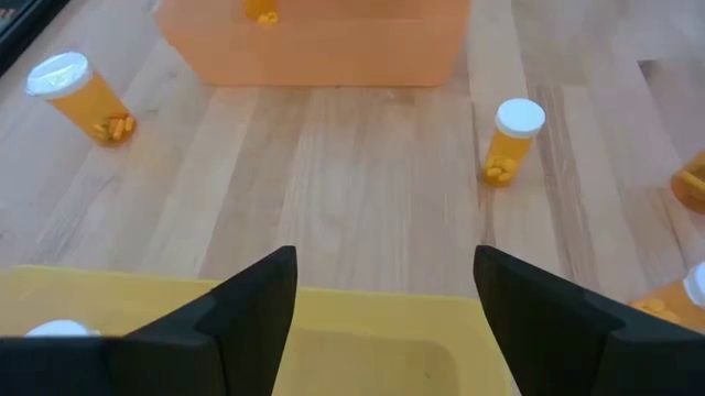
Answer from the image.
Distance from the claw tips to the yellow tray at 362,329 is estimated at 5 in.
The axial distance from the jaws to the orange tray at 320,50 is 8 in.
Relative to my fingers, the orange tray at 320,50 is on my left.
